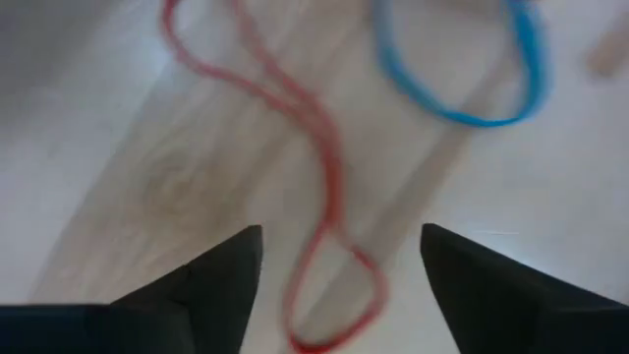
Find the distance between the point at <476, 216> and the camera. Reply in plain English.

Somewhere near 129 mm.

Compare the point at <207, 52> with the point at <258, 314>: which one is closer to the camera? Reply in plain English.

The point at <207, 52>.

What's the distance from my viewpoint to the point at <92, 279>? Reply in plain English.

Looks like 113 mm.

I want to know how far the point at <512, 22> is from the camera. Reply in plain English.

The camera is 115 mm from the point at <512, 22>.

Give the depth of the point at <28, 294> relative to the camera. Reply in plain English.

Roughly 111 mm from the viewpoint.

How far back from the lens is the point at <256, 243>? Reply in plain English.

It's 95 mm away.

